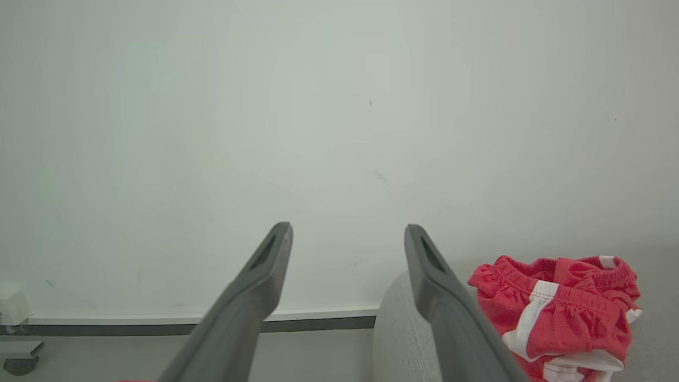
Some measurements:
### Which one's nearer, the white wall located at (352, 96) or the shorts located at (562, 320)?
The shorts is nearer the lens.

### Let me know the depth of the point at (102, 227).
It's about 69.8 cm away.

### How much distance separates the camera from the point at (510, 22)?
Depth: 55.3 cm.

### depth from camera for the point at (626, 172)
It's 62.0 cm away.

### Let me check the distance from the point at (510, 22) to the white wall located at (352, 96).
Around 33.6 cm.

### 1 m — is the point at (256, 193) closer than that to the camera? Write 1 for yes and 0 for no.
1

